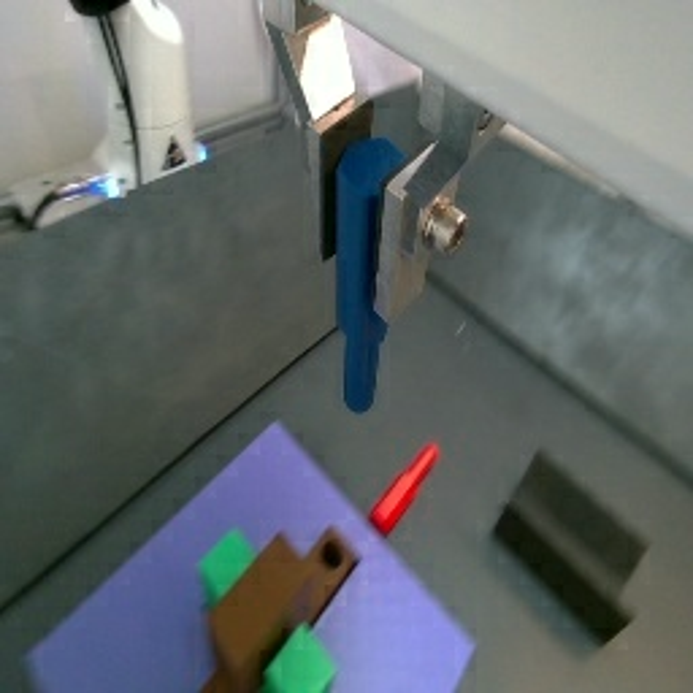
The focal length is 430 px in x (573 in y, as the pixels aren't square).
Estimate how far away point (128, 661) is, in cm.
29.6
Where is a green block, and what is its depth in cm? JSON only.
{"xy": [301, 664], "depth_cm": 25.8}
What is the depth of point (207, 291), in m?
0.472
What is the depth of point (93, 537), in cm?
39.5
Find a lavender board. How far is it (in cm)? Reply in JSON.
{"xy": [144, 629], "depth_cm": 30.8}
